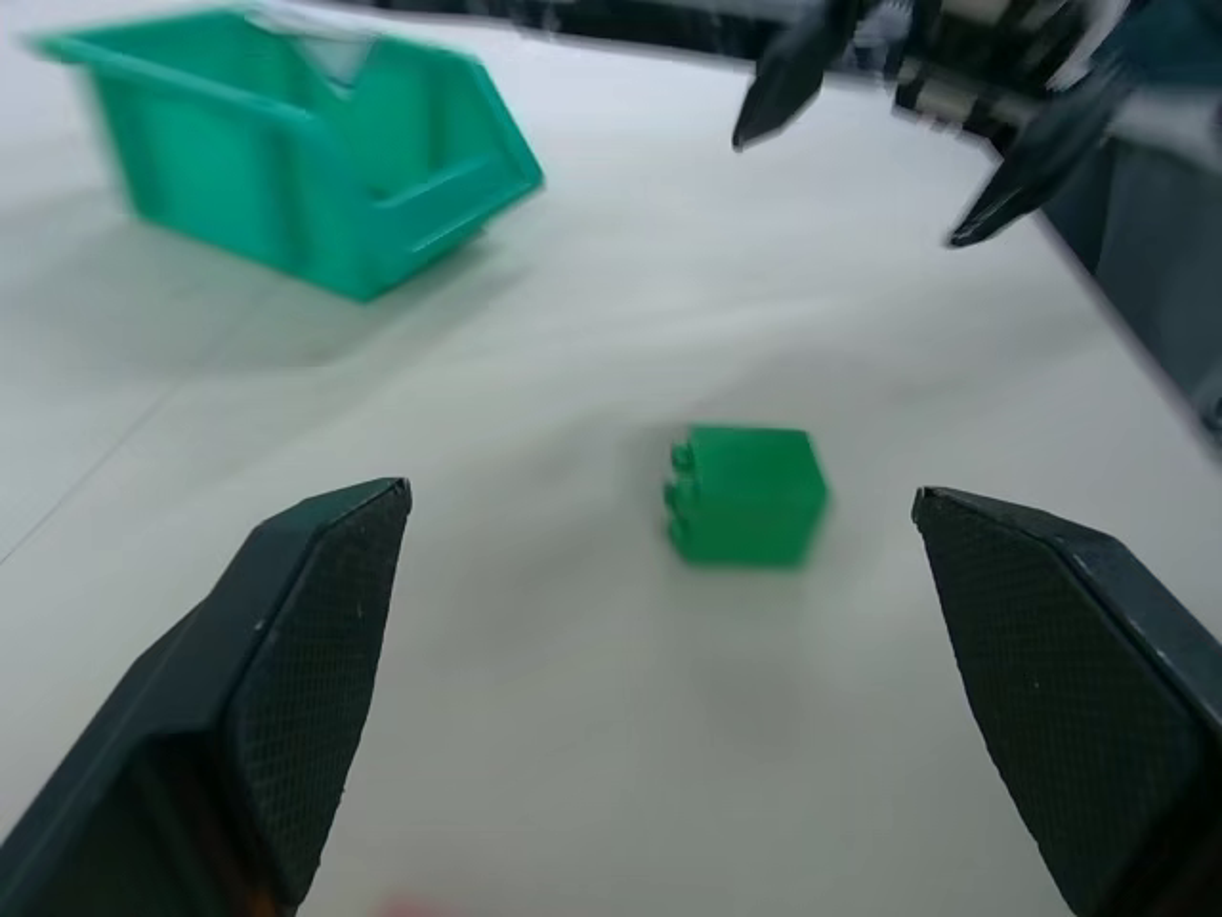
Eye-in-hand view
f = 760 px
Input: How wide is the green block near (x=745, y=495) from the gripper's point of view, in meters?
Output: 0.047 m or so.
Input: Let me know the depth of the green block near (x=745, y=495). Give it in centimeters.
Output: Approximately 20.5 cm.
